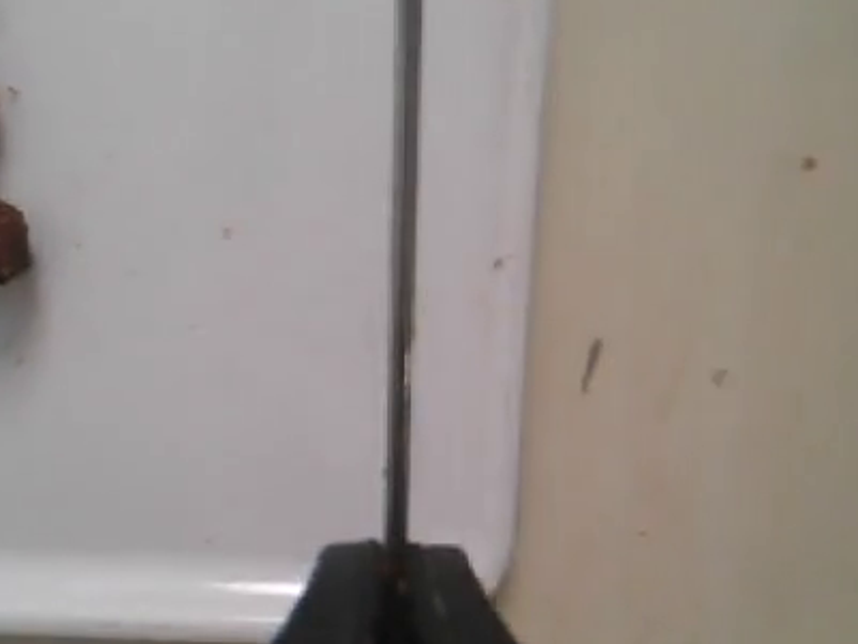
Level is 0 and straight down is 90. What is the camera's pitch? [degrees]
82
